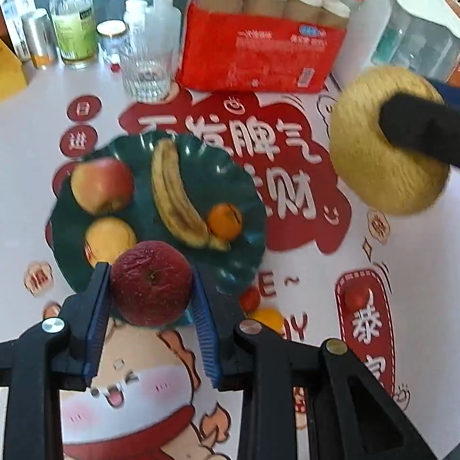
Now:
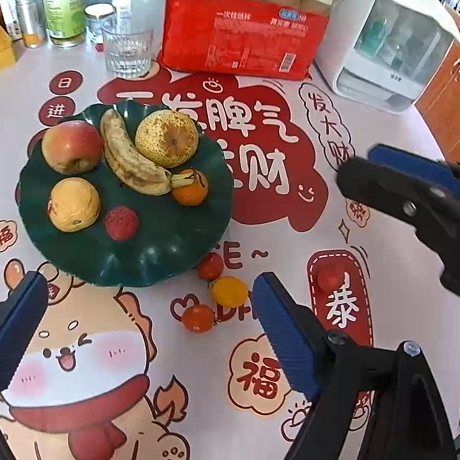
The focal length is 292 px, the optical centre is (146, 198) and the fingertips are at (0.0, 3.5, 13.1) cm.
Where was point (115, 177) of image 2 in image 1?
[150, 214]
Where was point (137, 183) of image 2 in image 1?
[174, 220]
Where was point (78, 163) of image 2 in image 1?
[110, 204]
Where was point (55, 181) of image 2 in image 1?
[88, 223]
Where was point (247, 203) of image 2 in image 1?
[278, 231]
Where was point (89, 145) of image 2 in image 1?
[121, 184]
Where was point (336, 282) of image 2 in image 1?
[361, 300]
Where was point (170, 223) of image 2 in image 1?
[207, 259]
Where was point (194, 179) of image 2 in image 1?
[229, 214]
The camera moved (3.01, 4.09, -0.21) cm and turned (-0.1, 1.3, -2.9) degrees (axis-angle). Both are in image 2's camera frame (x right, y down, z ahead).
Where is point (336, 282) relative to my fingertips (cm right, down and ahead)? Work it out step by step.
In image 1: (361, 300)
Lens distortion: too large to triangulate
Depth by eye ≈ 26.1 cm
Right of the camera ≈ 20.8 cm
Down from the camera ≈ 9.2 cm
Offset = (right, down, depth) - fingertips = (20.8, 9.2, 26.1) - (0.0, 3.5, 13.1) = (20.8, 5.7, 13.0) cm
Would the fingertips close on that exact spot? no
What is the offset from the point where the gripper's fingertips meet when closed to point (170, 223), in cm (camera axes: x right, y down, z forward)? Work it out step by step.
In image 1: (207, 259)
Lens distortion: small
With the camera's turn undone = (207, 259) rotated by (0.1, -1.3, 2.9) degrees = (197, 261)
Parallax in y = 261 - 223 = 38 px
Pixels from centre = 261 - 198 = 63 px
Depth = (focal length * move down - pixels from centre * move ahead) / parallax = (292 * 4.09 - 63 * (-0.21)) / 38 = (1194.28 - (-13.23)) / 38 = 1207.51 / 38 = 31.8 cm
Right of the camera = (x - centre x) * depth / focal length = (170 - 146) * 31.8 / 292 = 2.6 cm
Down from the camera = (y - centre y) * depth / focal length = (223 - 198) * 31.8 / 292 = 2.7 cm
Offset = (right, down, depth) - fingertips = (2.6, 2.7, 31.8) - (0.0, 3.5, 13.1) = (2.6, -0.8, 18.7) cm
Would the fingertips close on that exact spot? no
